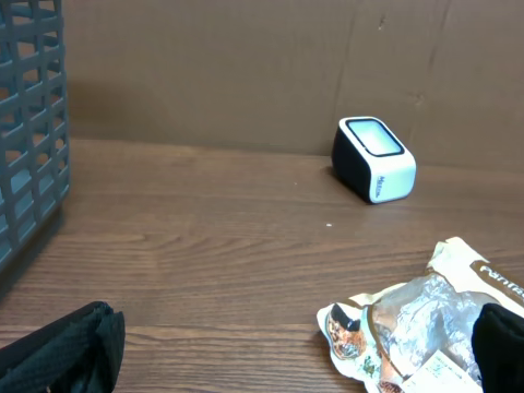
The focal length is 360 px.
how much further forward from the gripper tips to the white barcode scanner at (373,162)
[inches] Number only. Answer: 15.5
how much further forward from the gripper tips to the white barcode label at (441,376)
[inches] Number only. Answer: 3.8
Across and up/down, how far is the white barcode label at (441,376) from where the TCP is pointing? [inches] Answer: right 4.3; down 5.9
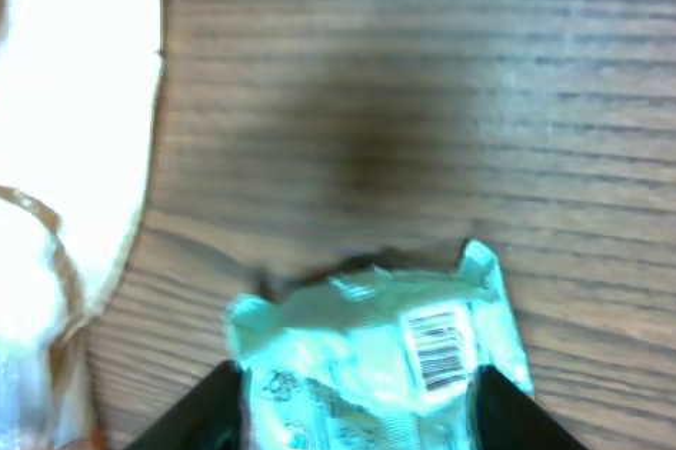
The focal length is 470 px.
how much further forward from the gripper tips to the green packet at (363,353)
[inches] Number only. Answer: 0.5
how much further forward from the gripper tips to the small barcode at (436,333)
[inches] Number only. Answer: 0.6
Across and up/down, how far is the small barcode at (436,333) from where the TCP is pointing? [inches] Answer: right 0.6; up 0.1
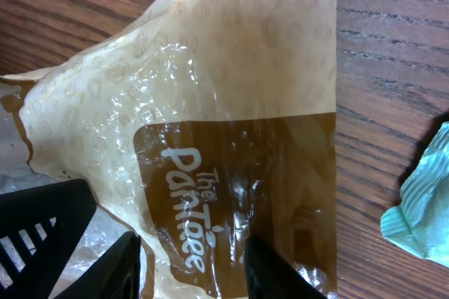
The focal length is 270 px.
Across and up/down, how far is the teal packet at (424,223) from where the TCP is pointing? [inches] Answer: right 3.2; up 0.3
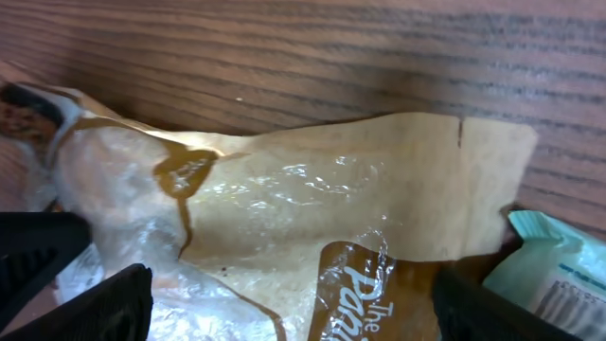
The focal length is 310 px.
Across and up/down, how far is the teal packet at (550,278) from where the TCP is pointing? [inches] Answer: right 2.8; up 0.3
